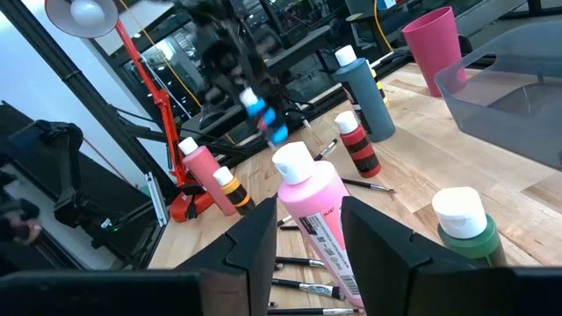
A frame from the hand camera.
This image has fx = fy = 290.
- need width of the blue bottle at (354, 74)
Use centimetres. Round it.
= 5
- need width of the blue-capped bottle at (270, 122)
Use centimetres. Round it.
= 4
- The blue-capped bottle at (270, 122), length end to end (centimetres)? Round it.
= 11
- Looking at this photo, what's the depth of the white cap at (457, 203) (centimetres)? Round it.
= 17
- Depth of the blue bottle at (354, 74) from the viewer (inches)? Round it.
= 17
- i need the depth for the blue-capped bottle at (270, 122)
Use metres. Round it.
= 0.48
